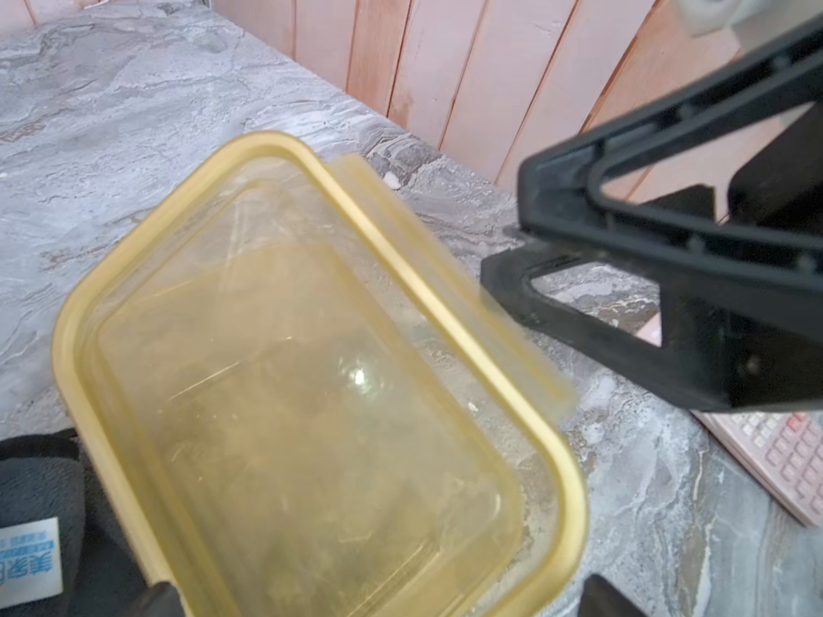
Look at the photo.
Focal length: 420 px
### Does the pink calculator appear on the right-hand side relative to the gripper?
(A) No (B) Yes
(B) Yes

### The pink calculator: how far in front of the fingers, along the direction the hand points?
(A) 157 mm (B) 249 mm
(A) 157 mm

